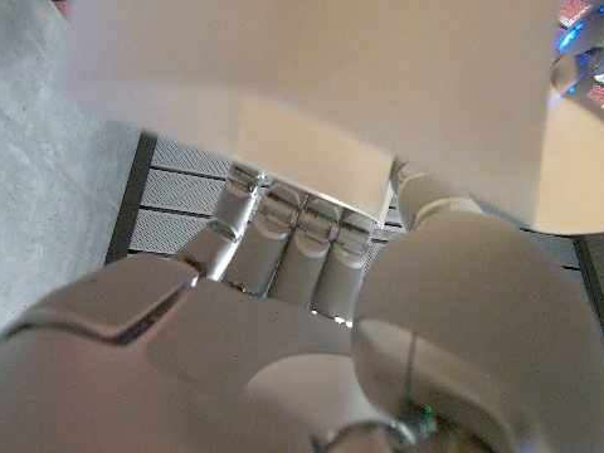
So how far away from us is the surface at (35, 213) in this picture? 0.783 m
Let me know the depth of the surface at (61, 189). 0.870 m
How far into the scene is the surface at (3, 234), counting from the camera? 0.688 m
